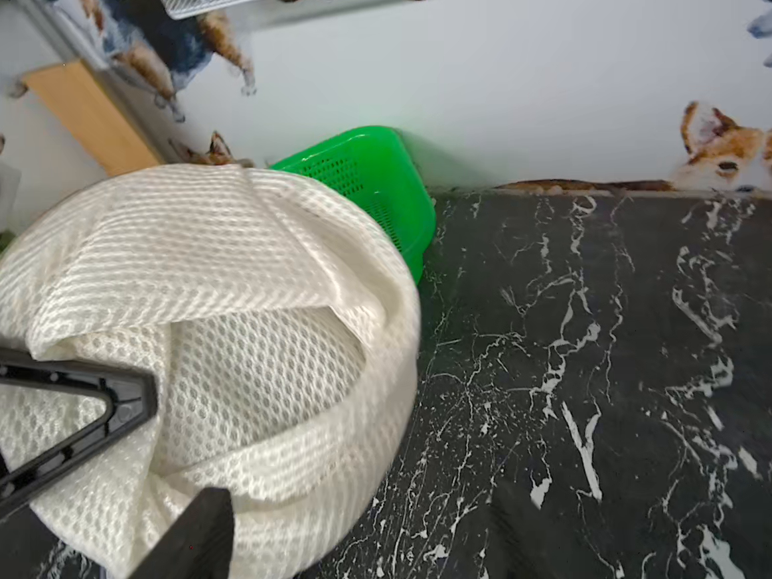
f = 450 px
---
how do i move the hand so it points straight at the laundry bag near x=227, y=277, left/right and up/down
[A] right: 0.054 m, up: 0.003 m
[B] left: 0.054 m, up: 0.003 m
B
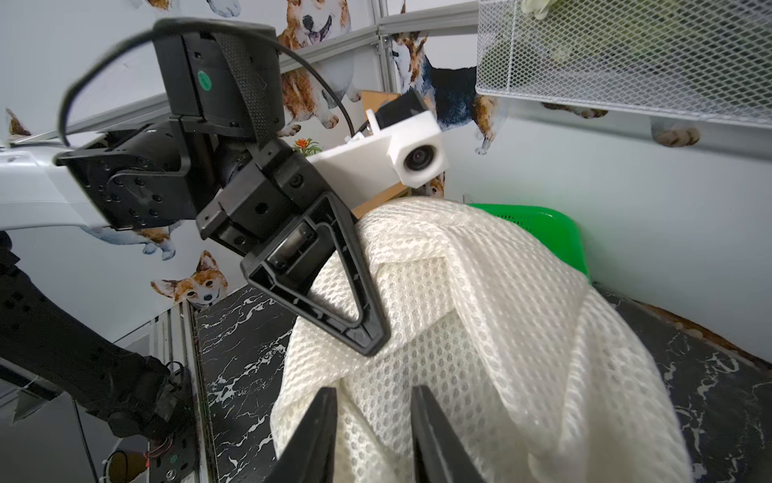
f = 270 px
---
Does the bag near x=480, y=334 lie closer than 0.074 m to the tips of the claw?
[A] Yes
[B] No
A
